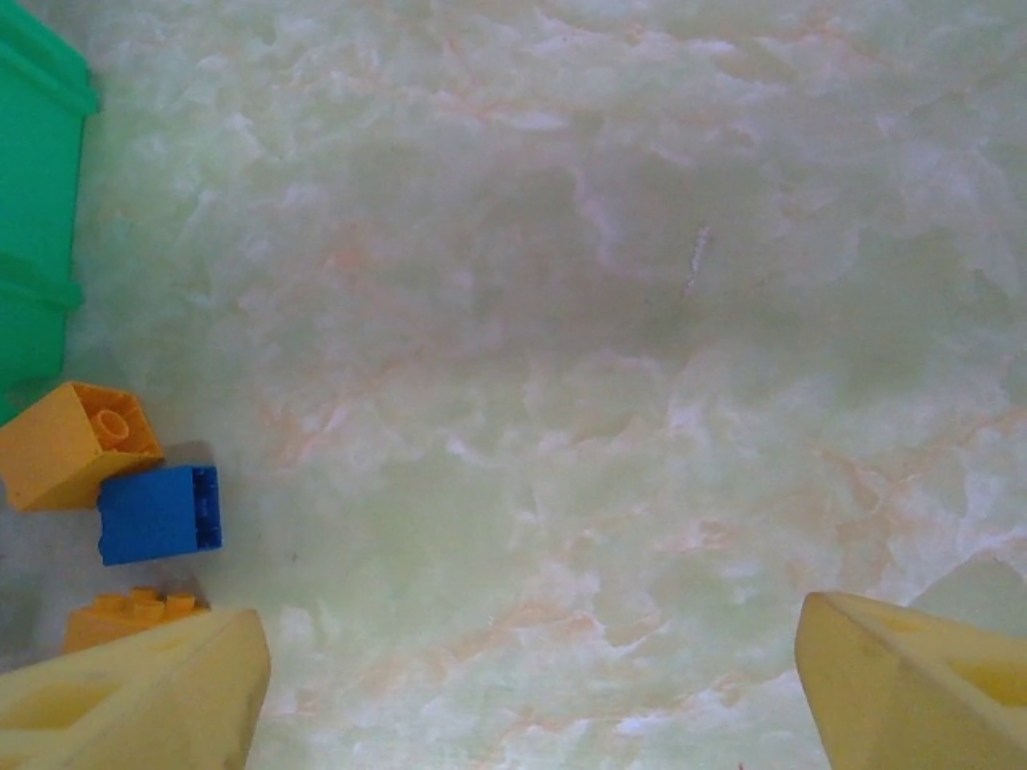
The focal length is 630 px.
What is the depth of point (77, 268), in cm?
26.7
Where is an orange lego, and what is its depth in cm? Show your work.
Pixel: (87, 433)
Edges: (40, 400), (99, 489)
Span in the image = sqrt((99 - 40)**2 + (489 - 400)**2) = 107 px
True span ~ 3.8 cm
Depth = focal length * true span / span in the image = 630 * 3.8 / 107 = 22.4 cm
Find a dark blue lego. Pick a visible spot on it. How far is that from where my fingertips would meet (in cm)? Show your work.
Where the fingertips would meet: pixel (529, 630), depth ~ 9.3 cm
Dark blue lego: pixel (158, 514), depth ~ 22.6 cm
Ahead = object depth - fingertip depth = 22.6 - 9.3 = 13.3 cm
Right of the fingertips ~ -13.3 cm
Down from the fingertips ~ 1.0 cm
Straight-line distance = sqrt(ahead**2 + right**2 + down**2) = sqrt(13.3**2 + (-13.3)**2 + 1.0**2) = 18.8 cm
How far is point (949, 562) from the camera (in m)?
0.195
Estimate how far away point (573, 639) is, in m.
0.211
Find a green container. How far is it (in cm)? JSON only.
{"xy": [48, 97], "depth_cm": 25.7}
